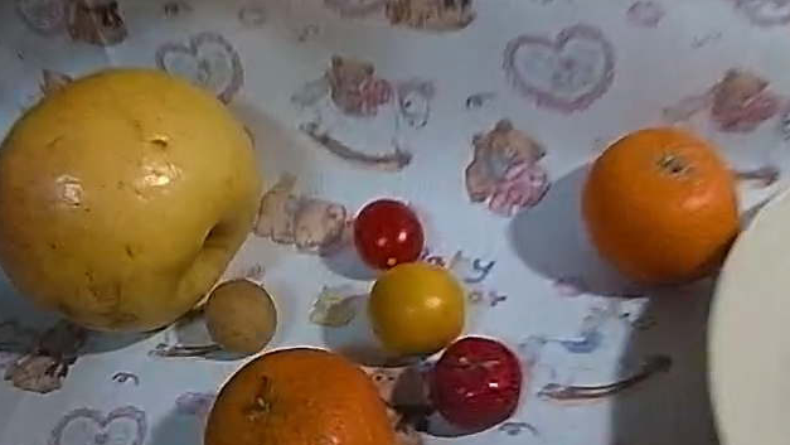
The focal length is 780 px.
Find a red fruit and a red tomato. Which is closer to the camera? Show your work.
Red fruit: at (479, 380), depth: about 20.3 cm
Red tomato: at (388, 232), depth: about 25.4 cm
Comparison: 20.3 < 25.4
Answer: red fruit
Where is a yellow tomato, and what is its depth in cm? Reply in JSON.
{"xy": [416, 308], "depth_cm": 22.1}
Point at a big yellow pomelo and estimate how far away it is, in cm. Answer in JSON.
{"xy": [120, 213], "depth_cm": 21.5}
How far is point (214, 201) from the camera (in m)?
0.232
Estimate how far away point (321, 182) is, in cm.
29.1
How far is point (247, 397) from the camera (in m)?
0.191
